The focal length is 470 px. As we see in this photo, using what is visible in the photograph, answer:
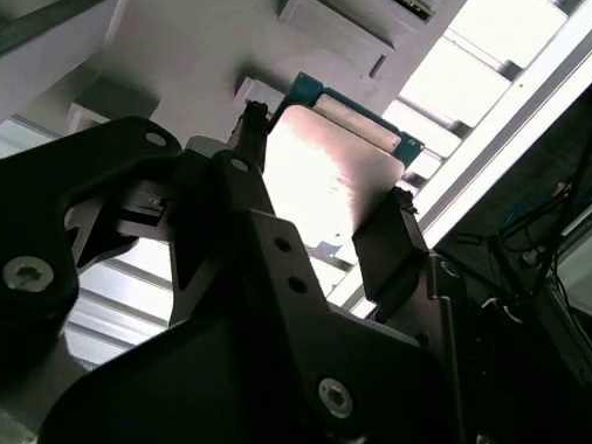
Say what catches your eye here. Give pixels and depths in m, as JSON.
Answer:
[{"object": "cpu", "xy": [330, 173], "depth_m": 0.141}]

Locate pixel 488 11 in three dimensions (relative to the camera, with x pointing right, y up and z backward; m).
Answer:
(0.096, 0.105, -0.226)

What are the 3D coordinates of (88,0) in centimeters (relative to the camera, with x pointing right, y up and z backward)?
(-8.6, 9.1, -18.4)

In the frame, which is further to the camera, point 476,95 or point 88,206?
point 476,95

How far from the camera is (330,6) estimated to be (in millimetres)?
214

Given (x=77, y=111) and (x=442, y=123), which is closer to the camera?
(x=77, y=111)

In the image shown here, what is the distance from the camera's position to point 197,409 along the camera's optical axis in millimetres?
62

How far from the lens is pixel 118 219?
0.100 meters

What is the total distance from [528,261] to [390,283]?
4.418ft

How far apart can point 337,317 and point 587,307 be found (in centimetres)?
153.8

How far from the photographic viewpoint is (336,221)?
15.2 centimetres

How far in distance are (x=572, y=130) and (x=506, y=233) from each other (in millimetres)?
307

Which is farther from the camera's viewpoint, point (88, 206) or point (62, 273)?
point (88, 206)

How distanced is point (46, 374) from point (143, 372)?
13mm

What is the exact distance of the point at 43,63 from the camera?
0.522 feet

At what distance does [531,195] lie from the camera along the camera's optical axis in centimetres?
128.5

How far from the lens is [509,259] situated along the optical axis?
1268 millimetres

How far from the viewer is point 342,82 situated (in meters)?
0.240
